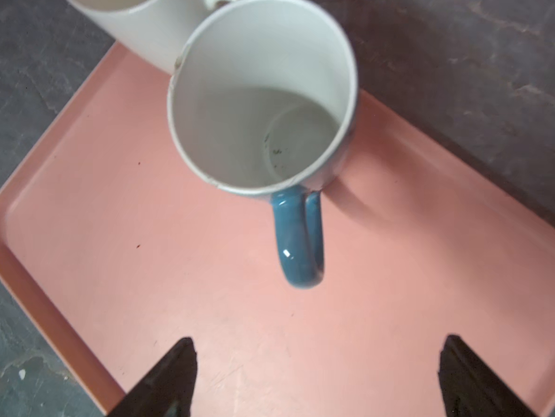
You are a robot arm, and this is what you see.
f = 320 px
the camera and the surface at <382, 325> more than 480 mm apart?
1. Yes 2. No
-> 2.
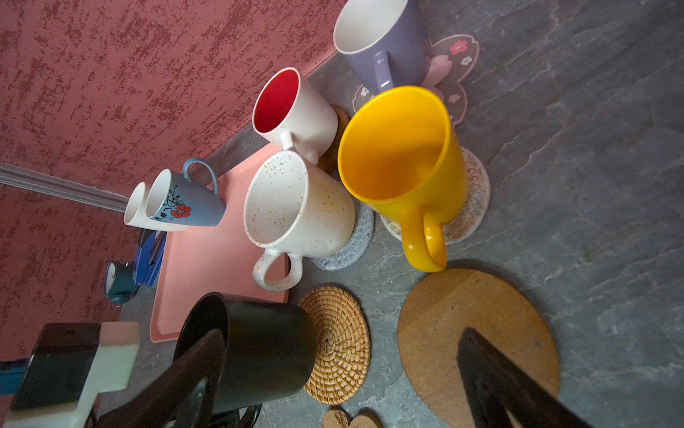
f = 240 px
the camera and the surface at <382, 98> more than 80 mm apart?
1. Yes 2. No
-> 1.
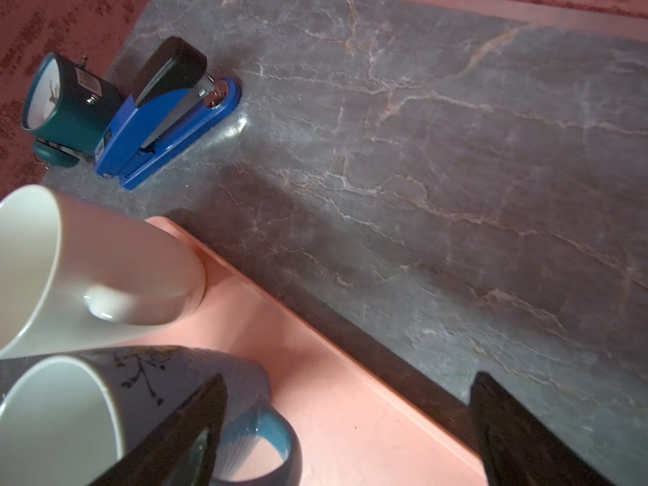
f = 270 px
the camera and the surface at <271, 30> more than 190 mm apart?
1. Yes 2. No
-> 1.
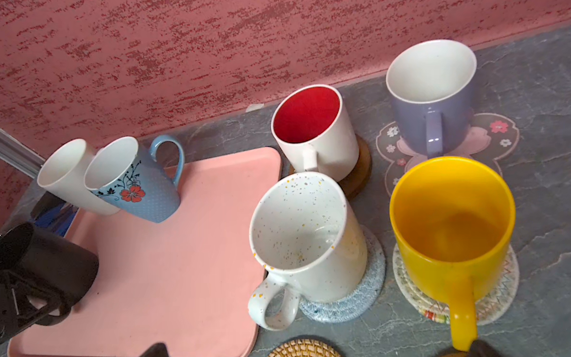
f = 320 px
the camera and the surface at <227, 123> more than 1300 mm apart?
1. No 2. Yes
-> 1.
